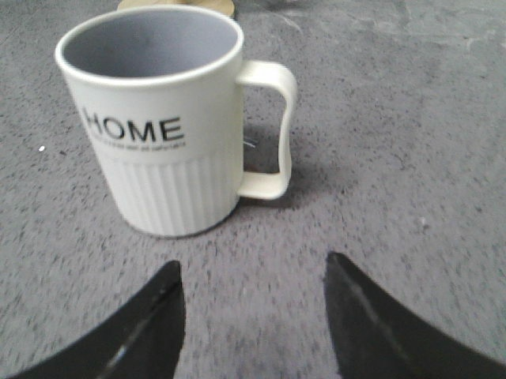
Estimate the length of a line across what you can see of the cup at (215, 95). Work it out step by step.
True size: about 9.5 cm
Endpoints: (93, 147), (285, 67)
Size in pixels = sqrt((285 - 93)^2 + (147 - 67)^2) = 208 px
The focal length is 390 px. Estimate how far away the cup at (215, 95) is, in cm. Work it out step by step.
Depth = focal length * true size / size in pixels = 390 * 9.5 / 208 = 17.8 cm
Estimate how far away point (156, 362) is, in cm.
8.4
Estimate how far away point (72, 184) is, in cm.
24.6
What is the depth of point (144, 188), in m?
0.188
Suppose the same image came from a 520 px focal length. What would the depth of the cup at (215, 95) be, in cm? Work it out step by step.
Depth = focal length * true size / size in pixels = 520 * 9.5 / 208 = 23.8 cm
